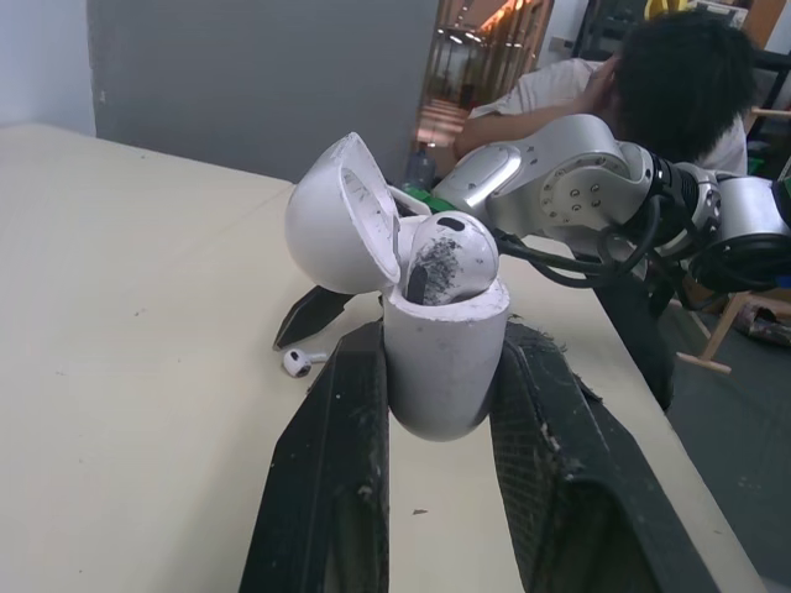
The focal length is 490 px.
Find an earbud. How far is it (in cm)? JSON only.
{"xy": [454, 260], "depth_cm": 7.4}
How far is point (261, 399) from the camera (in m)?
0.267
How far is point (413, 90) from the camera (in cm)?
81.6
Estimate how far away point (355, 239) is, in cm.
6.9
